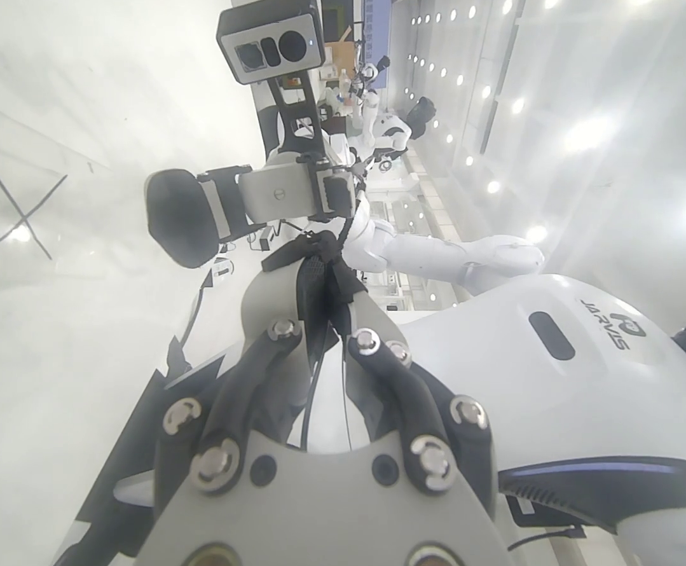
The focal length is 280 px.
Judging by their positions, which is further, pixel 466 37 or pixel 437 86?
pixel 437 86

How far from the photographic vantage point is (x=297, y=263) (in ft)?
0.39

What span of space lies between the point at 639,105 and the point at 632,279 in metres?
1.84

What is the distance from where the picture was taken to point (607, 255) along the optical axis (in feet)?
11.47

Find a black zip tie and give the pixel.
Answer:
(313,380)

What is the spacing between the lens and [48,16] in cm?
20.8

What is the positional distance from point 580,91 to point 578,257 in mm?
2077

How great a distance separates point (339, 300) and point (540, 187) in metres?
5.23

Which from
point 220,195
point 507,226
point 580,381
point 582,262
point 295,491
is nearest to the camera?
point 295,491

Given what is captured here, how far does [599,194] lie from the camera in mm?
3481

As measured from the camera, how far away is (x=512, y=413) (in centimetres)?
34.1

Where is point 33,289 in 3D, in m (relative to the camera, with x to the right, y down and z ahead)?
(-0.234, 0.005, 0.205)

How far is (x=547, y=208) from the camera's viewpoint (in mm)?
4185

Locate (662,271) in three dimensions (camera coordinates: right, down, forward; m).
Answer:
(3.234, -0.133, 3.009)

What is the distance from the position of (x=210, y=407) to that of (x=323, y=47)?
0.716 ft

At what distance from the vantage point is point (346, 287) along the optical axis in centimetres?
11.5

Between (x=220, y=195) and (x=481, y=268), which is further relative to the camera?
(x=481, y=268)

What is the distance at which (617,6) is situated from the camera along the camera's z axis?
303.3cm
